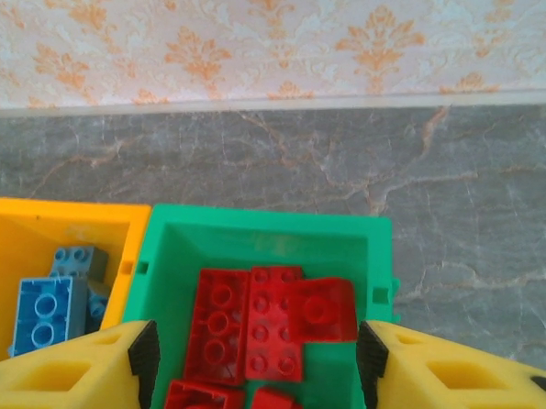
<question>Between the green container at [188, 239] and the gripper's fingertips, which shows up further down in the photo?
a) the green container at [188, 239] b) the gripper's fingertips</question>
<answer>b)</answer>
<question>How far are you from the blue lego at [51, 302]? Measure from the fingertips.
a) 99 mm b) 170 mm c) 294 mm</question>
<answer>b)</answer>
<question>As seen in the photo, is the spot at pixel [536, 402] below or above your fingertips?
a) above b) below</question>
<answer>b)</answer>
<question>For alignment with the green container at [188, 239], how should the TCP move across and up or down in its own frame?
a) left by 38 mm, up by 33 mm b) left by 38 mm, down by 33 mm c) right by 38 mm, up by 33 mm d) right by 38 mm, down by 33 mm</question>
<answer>b)</answer>
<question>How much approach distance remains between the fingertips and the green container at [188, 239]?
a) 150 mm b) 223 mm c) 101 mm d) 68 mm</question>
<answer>c)</answer>
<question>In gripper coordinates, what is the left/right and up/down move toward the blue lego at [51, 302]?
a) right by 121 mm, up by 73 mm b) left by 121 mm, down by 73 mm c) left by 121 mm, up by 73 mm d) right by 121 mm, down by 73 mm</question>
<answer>b)</answer>
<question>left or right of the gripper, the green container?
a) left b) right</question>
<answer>a)</answer>
